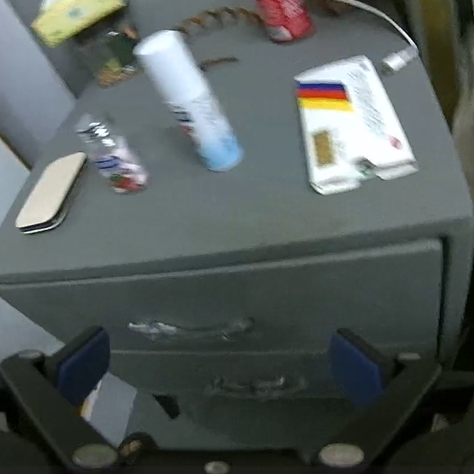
If you faced the camera, which of your ears, left or right, would be farther from the beige case at x=41, y=213?
[1] left
[2] right
-> [1]
Hit the beige case at x=41, y=213 sideways toward the nearest side edge of the frame. Which way is that, right or left?
[1] right
[2] left
-> [2]
If this photo were printed on thin paper and viewed from the back against a light, which side would the drawer at x=380, y=292 be on, left or right?
[1] right
[2] left
-> [2]
If the drawer at x=380, y=292 were pushed directly toward the centre of the photo, which way would it move in the image, right or left?
[1] left
[2] right
-> [1]
